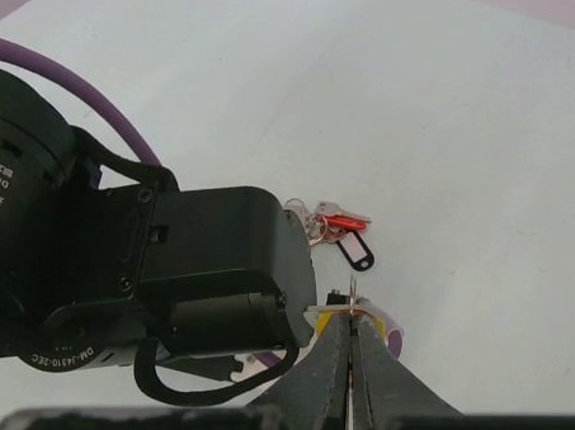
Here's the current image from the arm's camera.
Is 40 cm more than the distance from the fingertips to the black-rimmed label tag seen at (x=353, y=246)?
Yep.
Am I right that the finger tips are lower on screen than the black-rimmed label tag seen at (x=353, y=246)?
Yep.
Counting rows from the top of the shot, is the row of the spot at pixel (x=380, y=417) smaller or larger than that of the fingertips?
Larger.
